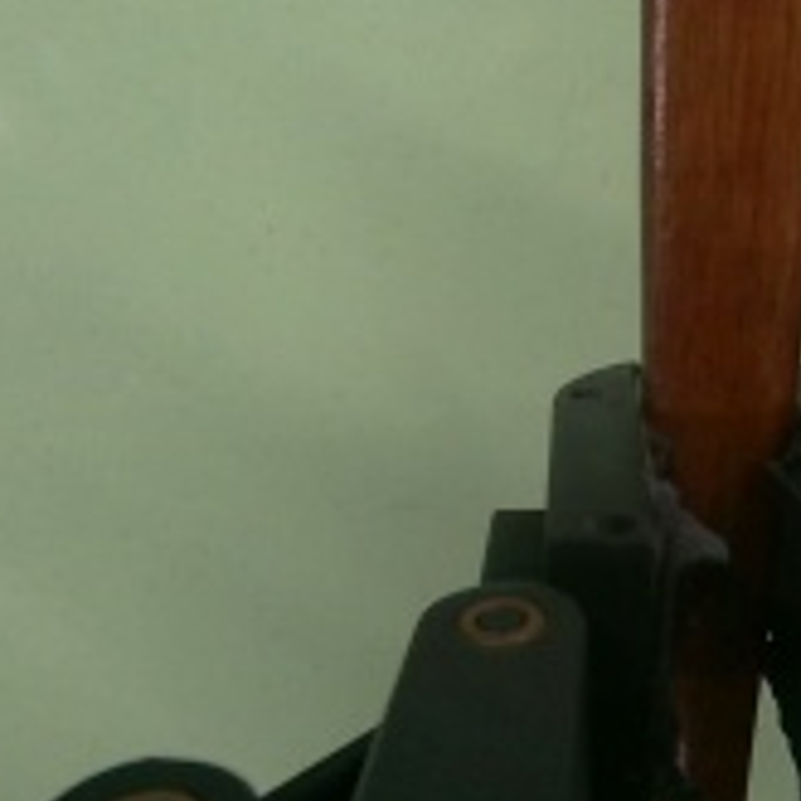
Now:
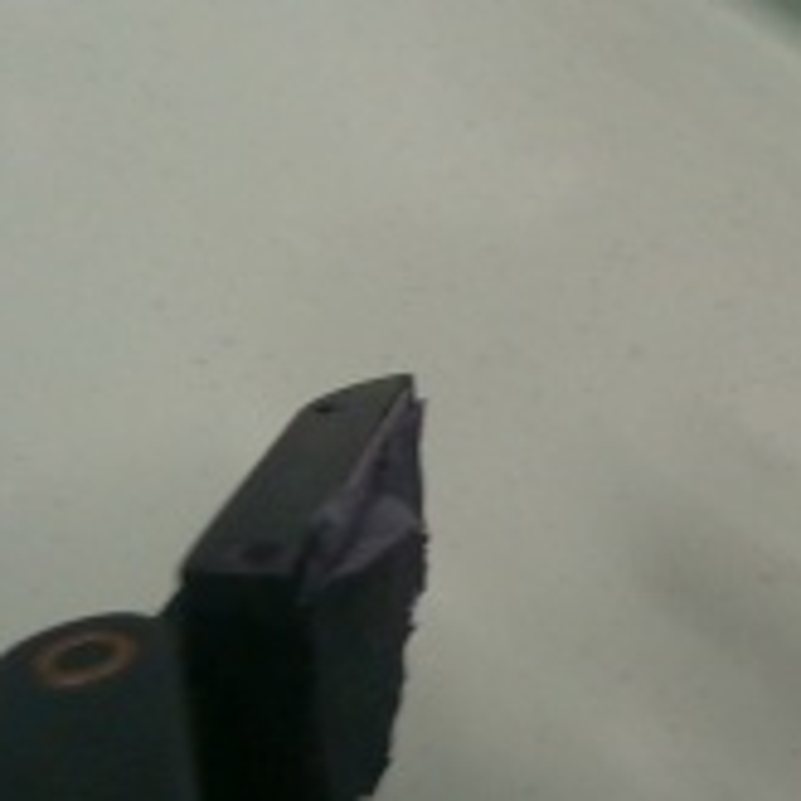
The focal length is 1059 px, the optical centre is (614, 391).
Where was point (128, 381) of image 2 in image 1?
[204, 277]
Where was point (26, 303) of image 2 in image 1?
[109, 227]
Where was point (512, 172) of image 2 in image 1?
[475, 32]
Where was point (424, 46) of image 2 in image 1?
out of view
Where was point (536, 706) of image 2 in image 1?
hidden
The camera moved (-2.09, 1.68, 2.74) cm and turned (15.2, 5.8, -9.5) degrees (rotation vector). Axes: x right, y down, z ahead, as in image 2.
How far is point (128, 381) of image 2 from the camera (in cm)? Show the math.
Same point in image 1: (204, 277)
Lens distortion: small
With the camera's turn undone = (204, 277) rotated by (-15.2, -5.8, 9.5) degrees = (78, 481)
Parallax in y = 481 - 381 = 100 px
Pixels from centre = 481 - 391 = 90 px
Depth = (focal length * move down - pixels from centre * move ahead) / parallax = (1059 * 1.68 - 90 * 2.74) / 100 = (1779.12 - 246.6) / 100 = 1532.52 / 100 = 15.3 cm
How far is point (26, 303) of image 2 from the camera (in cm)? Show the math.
Same point in image 1: (109, 227)
Lens distortion: small
With the camera's turn undone = (109, 227) rotated by (-15.2, -5.8, 9.5) degrees = (-7, 414)
Parallax in y = 414 - 303 = 111 px
Pixels from centre = 414 - 391 = 23 px
Depth = (focal length * move down - pixels from centre * move ahead) / parallax = (1059 * 1.68 - 23 * 2.74) / 111 = (1779.12 - 63.02) / 111 = 1716.1 / 111 = 15.5 cm
